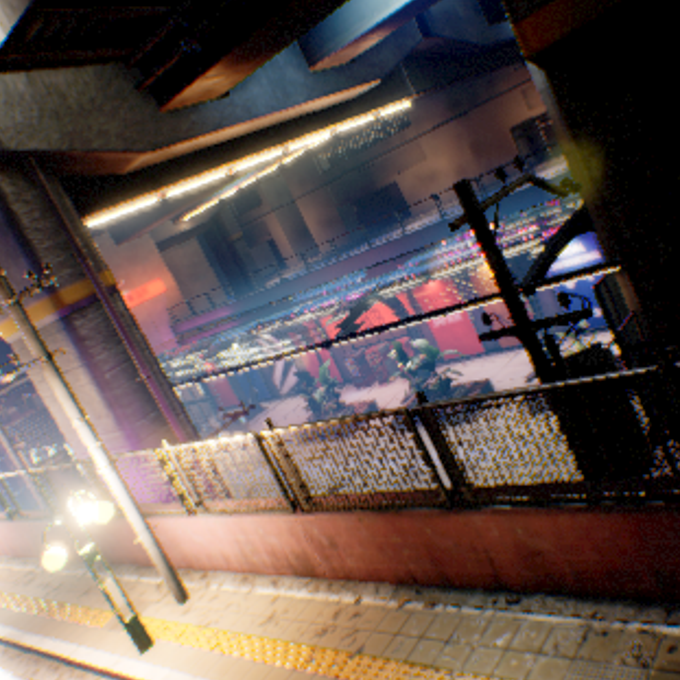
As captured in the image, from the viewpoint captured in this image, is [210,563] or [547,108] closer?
[210,563]

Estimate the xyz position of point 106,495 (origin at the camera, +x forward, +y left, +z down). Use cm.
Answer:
(1228, 401, 265)

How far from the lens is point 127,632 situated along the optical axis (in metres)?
10.6

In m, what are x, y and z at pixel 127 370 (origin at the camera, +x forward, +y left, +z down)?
(14.84, 4.42, 0.61)

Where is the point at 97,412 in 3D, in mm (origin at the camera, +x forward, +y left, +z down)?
(14995, 5097, 1493)

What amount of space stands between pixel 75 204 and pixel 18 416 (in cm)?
4049

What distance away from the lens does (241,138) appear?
19193 millimetres

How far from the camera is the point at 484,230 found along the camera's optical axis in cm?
796

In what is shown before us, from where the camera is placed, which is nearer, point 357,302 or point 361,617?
point 361,617

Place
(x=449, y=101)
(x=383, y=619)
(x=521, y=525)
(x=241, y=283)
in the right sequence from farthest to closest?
(x=241, y=283), (x=449, y=101), (x=383, y=619), (x=521, y=525)

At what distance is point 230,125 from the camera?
1714 centimetres

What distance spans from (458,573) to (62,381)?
6031 mm

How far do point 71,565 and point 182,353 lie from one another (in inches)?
803

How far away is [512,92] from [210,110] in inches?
1504

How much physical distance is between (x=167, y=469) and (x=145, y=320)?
135 feet

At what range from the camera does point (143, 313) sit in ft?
164

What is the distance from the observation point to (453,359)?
120ft

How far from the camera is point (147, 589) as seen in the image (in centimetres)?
1179

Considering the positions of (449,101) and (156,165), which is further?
(449,101)

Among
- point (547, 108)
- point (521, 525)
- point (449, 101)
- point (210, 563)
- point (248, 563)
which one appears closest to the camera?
point (521, 525)

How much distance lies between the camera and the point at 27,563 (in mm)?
16399

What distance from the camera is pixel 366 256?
37.2m

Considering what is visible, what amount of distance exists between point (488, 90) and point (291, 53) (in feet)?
116
